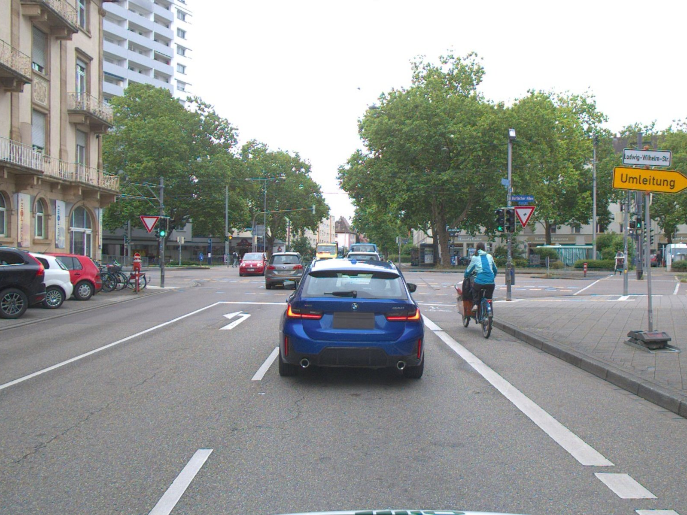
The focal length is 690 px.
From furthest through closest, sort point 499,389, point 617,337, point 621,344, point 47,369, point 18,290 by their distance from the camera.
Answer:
point 18,290 > point 617,337 > point 621,344 > point 47,369 > point 499,389

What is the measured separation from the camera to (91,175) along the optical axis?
128 ft

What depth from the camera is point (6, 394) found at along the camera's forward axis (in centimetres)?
807

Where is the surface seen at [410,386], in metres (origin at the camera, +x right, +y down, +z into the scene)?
(0.79, 1.45, 8.18)

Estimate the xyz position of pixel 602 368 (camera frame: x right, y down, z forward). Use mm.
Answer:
(3515, 1431, 9276)

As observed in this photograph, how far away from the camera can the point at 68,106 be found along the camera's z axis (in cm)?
3575

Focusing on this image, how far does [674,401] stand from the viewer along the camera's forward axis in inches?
282

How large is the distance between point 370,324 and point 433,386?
3.74ft

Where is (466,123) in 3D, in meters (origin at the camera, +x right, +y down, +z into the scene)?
(11.72, -12.25, 65.84)

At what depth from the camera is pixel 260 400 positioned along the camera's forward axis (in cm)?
740

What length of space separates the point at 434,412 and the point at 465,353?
430 centimetres

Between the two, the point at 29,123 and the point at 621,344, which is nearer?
the point at 621,344

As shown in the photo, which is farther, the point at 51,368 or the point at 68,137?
the point at 68,137

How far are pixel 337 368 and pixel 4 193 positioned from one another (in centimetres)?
2576

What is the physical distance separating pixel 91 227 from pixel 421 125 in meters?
34.4

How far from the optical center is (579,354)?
10313mm

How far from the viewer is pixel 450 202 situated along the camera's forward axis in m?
77.2

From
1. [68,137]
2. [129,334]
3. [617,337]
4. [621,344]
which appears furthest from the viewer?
[68,137]

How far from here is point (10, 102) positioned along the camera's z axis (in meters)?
29.7

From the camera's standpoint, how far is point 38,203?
32.6m

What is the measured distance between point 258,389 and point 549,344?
5888 mm

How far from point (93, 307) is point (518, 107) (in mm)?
53155

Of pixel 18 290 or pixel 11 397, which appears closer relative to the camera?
pixel 11 397
